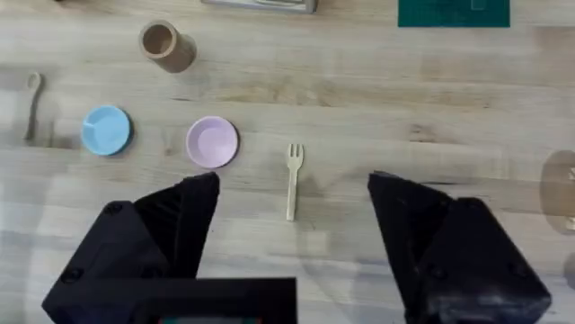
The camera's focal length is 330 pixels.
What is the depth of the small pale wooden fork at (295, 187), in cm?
49.0
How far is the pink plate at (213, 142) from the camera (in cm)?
50.7
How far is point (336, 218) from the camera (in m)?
0.48
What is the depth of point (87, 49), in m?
0.54
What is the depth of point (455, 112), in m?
0.48
